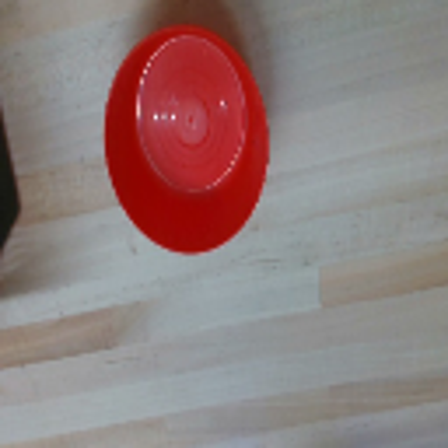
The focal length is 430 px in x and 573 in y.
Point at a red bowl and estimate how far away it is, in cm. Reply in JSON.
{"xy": [187, 134], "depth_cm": 34.3}
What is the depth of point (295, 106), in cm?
33.4
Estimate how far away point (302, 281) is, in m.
0.384
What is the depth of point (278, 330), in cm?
40.2
